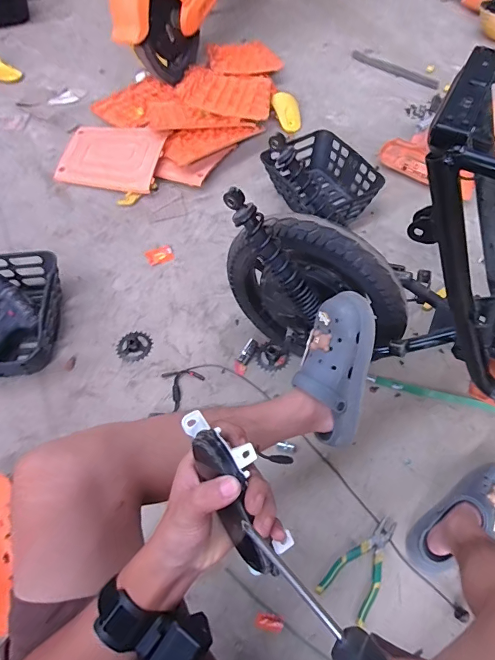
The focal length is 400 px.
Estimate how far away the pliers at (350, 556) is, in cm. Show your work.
Opposite edges: (387, 517), (360, 626)
True size across the line of sight ≈ 22.1 cm
Apparent size = sqrt((387 - 360)^2 + (626 - 517)^2) = 112 px
Depth = focal length * true size / apparent size = 400 * 22.1 / 112 = 78.9 cm
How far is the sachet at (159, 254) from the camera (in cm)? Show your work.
Opposite edges: (146, 259), (173, 251)
True size across the line of sight ≈ 8.1 cm
Apparent size = sqrt((173 - 146)^2 + (259 - 251)^2) = 28 px
Depth = focal length * true size / apparent size = 400 * 8.1 / 28 = 115.7 cm
